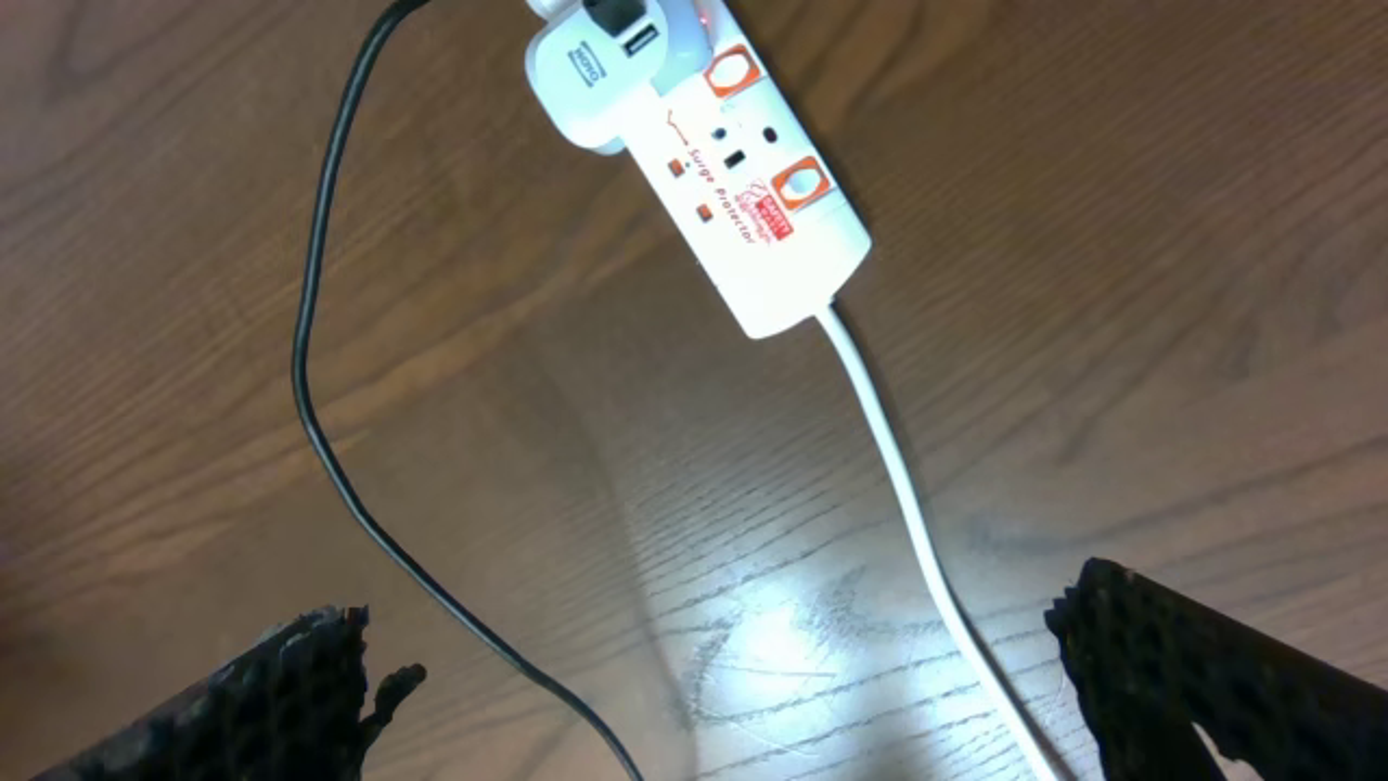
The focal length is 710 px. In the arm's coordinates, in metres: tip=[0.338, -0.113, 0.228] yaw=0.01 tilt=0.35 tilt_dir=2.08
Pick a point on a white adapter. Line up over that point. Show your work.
White adapter: at (653, 85)
Spot straight below the gripper: (780, 401)
Gap right in the image ≈ -0.046 m
Gap up in the image ≈ 0.126 m
Image right, in the arm's axes = (cos(yaw), sin(yaw)) = (cos(0.01), sin(0.01)) = (1.000, 0.010)
Image up, in the arm's axes = (-sin(yaw), cos(yaw)) = (-0.010, 1.000)
Move = gap right × image right + gap up × image up = -0.046 × (1.000, 0.010) + 0.126 × (-0.010, 1.000) = (-0.047, 0.126) m
Goal = tip + move = (0.338, -0.113) + (-0.047, 0.126) = (0.291, 0.013) m
Distance to move = √((-0.047)² + 0.126²) = 0.134 m
Lined up already (within 0.02 m)? 0.134 ≥ 0.02, so no
